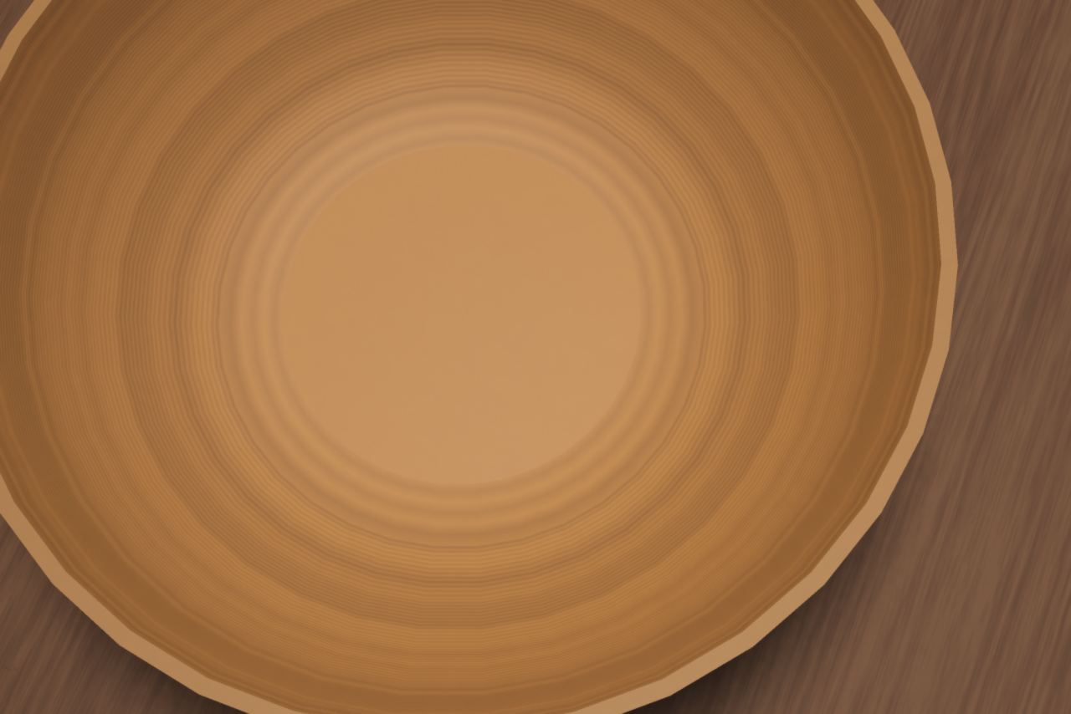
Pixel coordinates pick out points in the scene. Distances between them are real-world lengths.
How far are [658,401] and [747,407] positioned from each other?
0.78 inches

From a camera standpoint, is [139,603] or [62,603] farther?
[62,603]

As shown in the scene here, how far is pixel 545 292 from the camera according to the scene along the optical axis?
0.336 meters

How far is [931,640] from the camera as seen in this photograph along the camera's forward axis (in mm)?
317

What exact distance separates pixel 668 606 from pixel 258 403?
9.8 cm

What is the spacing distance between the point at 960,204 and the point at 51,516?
202 millimetres

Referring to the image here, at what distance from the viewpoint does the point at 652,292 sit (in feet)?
1.099

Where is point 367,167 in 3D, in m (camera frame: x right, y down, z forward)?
(-0.037, -0.042, 0.345)

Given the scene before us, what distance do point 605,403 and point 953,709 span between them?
0.094 m

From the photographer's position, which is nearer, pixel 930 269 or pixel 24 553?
pixel 930 269

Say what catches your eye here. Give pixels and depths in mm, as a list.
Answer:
- bowl (459, 334): 333 mm

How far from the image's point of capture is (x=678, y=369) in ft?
1.078

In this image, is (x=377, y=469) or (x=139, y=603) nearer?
(x=139, y=603)

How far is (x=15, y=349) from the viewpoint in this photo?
0.299 m

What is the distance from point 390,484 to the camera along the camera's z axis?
324 mm

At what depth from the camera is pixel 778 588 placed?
273mm

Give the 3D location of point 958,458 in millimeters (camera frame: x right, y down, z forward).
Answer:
(89, 21, 328)

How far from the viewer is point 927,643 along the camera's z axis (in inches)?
12.46
